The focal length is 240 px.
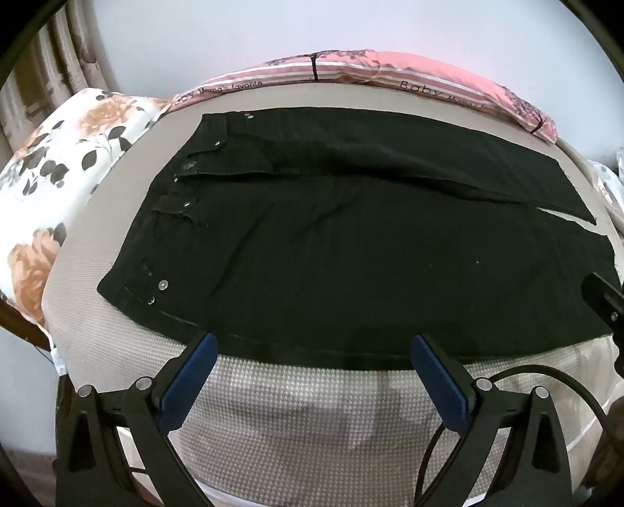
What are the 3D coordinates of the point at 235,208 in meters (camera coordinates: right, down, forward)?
(-0.077, -0.055, 0.227)

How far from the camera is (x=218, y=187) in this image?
0.802 feet

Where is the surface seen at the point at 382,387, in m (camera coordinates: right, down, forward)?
(0.048, 0.084, 0.144)

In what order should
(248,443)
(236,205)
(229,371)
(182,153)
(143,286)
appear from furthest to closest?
(182,153) → (236,205) → (143,286) → (229,371) → (248,443)

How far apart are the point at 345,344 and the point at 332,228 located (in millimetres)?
101

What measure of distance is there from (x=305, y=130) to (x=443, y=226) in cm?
22.7

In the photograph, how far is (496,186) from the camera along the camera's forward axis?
9.42 inches

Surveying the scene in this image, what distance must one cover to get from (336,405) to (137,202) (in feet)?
1.135

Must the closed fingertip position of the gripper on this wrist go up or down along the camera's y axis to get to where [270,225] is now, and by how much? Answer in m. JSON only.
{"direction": "up", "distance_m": 0.070}

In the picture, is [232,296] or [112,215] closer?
[232,296]

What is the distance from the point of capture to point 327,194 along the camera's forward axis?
232mm

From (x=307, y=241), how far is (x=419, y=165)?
15.8 centimetres

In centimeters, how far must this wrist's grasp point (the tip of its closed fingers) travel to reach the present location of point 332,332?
3.9

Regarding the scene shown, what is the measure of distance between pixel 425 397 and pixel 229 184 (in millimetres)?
272

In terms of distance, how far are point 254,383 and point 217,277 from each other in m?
0.090

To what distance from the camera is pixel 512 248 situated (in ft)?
0.627

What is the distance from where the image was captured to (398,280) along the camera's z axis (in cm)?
18.2

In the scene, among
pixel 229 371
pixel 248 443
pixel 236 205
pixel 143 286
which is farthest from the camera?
pixel 236 205

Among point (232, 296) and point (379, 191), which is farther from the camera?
point (379, 191)

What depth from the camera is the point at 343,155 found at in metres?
0.236

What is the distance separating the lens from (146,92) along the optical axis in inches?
22.41

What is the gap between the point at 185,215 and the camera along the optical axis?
22.5 centimetres

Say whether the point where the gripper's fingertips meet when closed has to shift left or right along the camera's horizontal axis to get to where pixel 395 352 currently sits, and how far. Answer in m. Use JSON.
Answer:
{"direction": "right", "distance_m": 0.059}

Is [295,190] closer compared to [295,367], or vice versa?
[295,367]

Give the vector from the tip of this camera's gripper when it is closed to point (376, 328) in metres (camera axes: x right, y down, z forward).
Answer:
(0.046, 0.012, 0.033)

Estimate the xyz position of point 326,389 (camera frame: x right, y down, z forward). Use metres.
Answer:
(0.010, 0.084, 0.147)

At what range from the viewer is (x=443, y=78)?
0.337 metres
